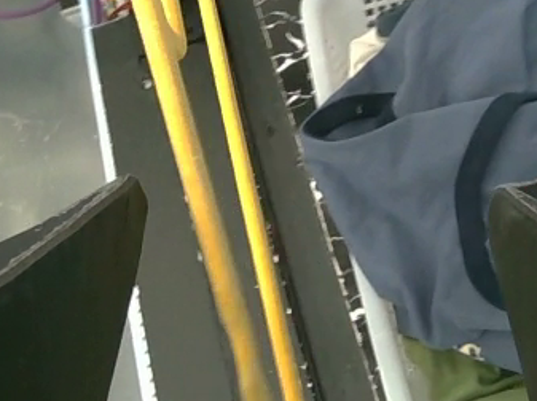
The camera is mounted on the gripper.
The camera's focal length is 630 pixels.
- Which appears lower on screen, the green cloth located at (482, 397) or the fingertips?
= the green cloth located at (482, 397)
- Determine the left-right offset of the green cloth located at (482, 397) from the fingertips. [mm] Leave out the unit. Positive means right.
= 99
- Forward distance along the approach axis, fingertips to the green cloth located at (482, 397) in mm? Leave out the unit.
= 28
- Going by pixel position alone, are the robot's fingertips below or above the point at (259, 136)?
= below
